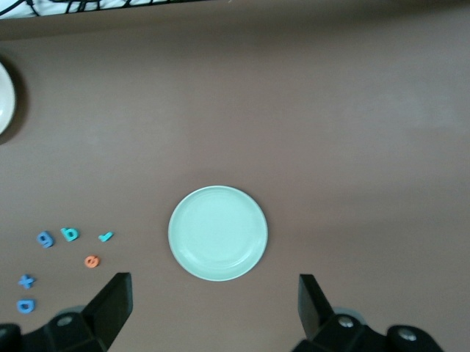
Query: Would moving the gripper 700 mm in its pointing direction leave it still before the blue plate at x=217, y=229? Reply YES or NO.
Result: NO
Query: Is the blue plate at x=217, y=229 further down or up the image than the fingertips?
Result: In the image, the blue plate at x=217, y=229 appears further up.
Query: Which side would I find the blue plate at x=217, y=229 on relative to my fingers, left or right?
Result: To bring the tool in line with the blue plate at x=217, y=229, nudge it left.
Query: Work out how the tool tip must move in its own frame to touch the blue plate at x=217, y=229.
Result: The hand-frame displacement from the fingertips to the blue plate at x=217, y=229 is 25 mm to the left, 99 mm down and 424 mm forward.
